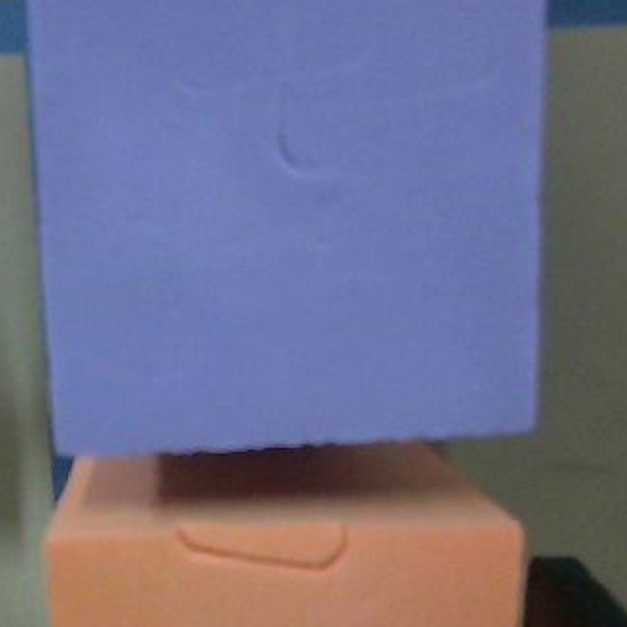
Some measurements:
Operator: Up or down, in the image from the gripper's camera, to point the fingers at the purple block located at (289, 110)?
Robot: up
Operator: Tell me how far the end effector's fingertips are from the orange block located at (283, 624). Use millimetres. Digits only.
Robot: 46
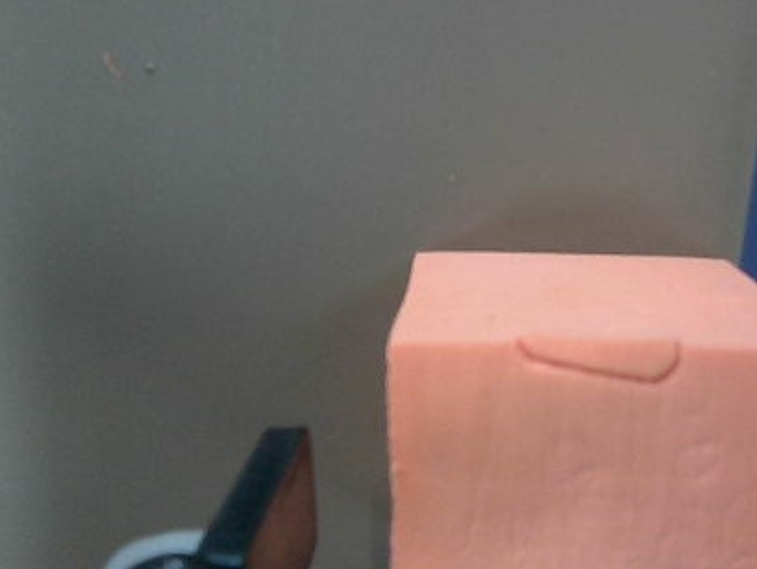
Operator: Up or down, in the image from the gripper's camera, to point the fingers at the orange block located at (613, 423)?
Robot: up
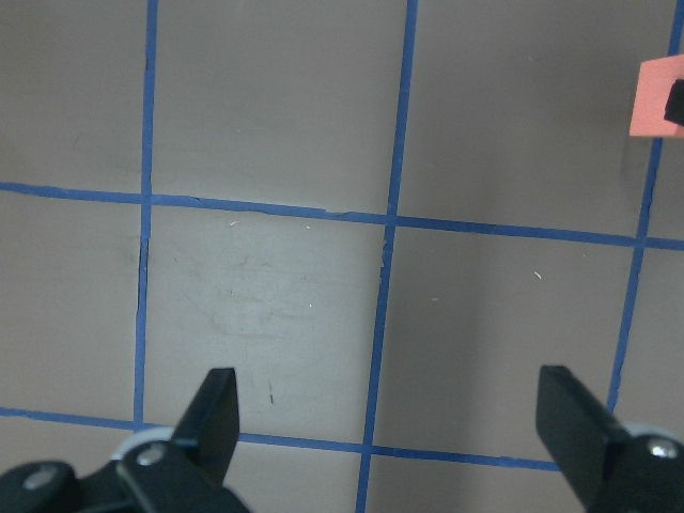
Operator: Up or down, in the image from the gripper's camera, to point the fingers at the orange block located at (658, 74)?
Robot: up
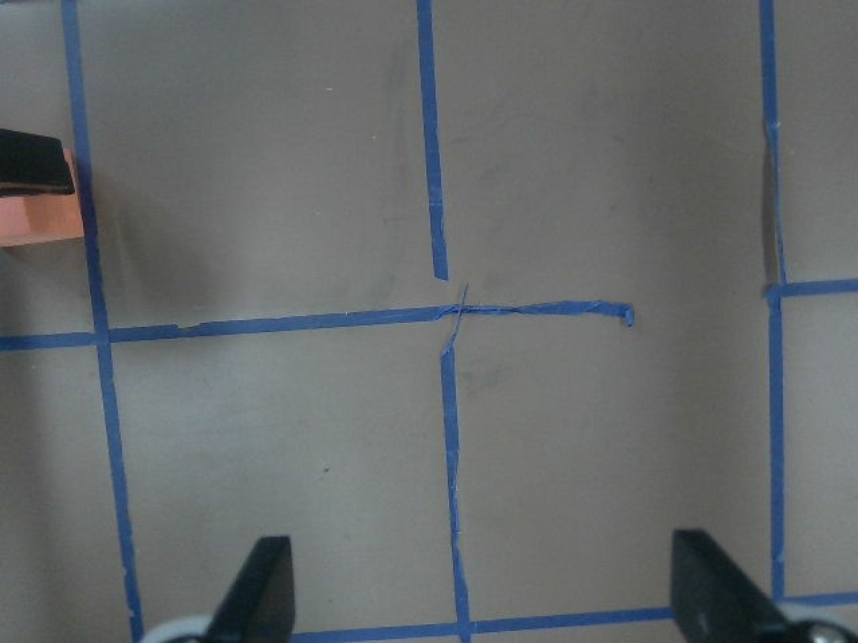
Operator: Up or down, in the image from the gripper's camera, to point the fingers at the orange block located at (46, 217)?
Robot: up
